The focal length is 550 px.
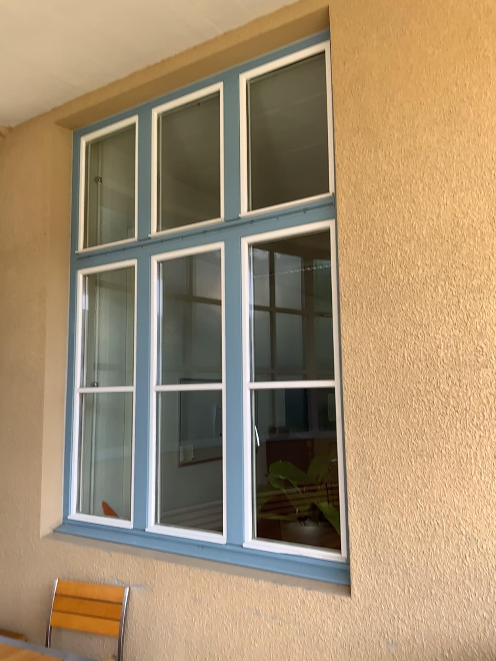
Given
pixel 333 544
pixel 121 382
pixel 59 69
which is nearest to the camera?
pixel 333 544

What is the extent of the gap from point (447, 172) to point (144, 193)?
1.75m

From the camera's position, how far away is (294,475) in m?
2.66

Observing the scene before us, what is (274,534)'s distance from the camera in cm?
267

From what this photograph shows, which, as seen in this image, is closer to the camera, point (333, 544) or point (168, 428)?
point (333, 544)

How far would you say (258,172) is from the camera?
4375mm

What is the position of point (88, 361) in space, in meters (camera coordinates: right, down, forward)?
(-1.06, 0.26, 3.69)

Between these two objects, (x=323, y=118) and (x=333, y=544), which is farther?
(x=323, y=118)

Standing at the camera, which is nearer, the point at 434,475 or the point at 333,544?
the point at 434,475

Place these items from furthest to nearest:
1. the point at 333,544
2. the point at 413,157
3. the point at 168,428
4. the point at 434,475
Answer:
the point at 168,428 > the point at 333,544 > the point at 413,157 > the point at 434,475

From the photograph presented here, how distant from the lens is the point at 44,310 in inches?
136

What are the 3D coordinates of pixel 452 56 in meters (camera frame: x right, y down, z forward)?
(0.79, -1.03, 2.14)

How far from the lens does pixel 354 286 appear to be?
2.30 meters

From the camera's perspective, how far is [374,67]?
2316mm

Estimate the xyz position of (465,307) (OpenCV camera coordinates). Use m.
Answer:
(0.80, -0.06, 2.03)

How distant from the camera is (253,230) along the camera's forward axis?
2768mm

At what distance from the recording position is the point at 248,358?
9.04 feet

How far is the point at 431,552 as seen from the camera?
6.57 ft

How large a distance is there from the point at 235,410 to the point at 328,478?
548mm

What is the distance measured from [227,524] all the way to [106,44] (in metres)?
2.48

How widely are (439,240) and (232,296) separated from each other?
3.52 feet

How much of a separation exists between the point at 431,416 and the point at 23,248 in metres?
2.73

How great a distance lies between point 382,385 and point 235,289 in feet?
3.11
